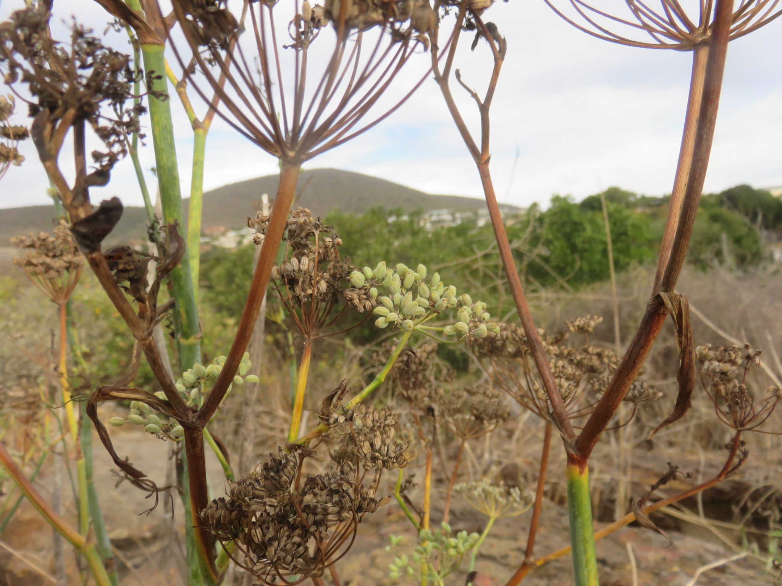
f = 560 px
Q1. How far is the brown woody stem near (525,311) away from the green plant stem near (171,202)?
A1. around 15.5 cm

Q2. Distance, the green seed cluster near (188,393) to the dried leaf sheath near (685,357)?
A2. around 18.7 cm

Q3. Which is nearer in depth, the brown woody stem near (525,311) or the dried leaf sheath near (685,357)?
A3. the dried leaf sheath

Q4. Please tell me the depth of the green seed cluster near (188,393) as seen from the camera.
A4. around 21.7 cm

